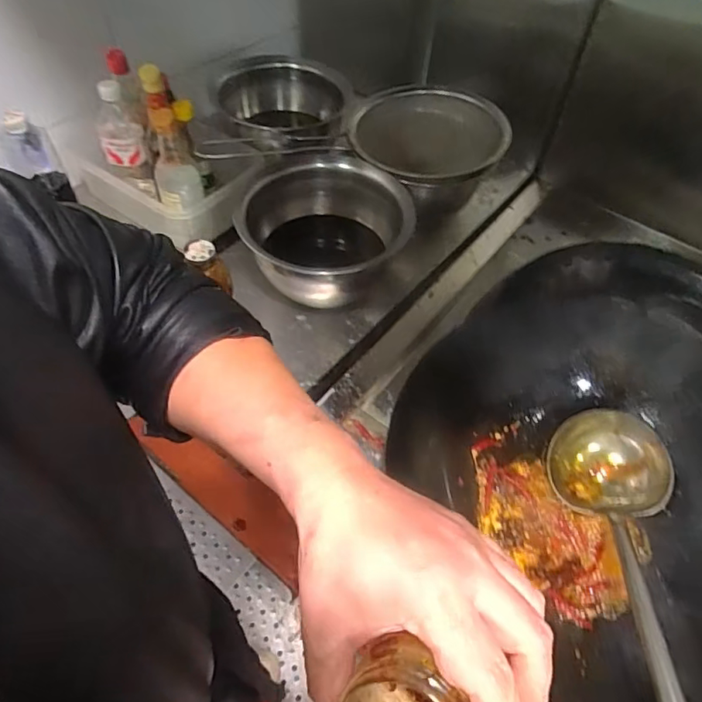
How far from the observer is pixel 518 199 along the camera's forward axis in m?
1.065

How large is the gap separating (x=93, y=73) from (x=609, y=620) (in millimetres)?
984

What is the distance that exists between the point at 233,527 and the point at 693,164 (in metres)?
1.430

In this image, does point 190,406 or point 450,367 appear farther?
point 450,367

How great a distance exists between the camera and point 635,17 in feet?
2.951

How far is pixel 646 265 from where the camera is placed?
84.6cm

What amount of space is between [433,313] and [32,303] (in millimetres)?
719

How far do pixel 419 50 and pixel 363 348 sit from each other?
1037 mm

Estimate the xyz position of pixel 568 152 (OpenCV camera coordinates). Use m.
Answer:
(0.483, -0.443, 1.129)

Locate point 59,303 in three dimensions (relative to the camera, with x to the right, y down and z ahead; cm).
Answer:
(-14.6, -2.5, 26.6)

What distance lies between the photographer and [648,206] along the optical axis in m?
1.161

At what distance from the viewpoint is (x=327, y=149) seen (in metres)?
0.892

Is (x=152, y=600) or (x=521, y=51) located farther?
(x=521, y=51)

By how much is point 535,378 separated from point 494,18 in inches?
42.05

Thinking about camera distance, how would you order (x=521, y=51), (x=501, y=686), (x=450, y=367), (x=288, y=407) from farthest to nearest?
(x=521, y=51)
(x=450, y=367)
(x=288, y=407)
(x=501, y=686)

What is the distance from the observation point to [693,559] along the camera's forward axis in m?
0.569

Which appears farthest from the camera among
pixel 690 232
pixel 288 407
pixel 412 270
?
pixel 690 232

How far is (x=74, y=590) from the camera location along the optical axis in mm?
246

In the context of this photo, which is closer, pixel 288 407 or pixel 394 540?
pixel 394 540

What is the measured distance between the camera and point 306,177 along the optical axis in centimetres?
87.6

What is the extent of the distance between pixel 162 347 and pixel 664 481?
561 mm

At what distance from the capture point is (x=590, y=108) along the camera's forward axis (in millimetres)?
1058

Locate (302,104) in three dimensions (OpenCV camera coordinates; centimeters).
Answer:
(-10.6, -53.5, 111.2)
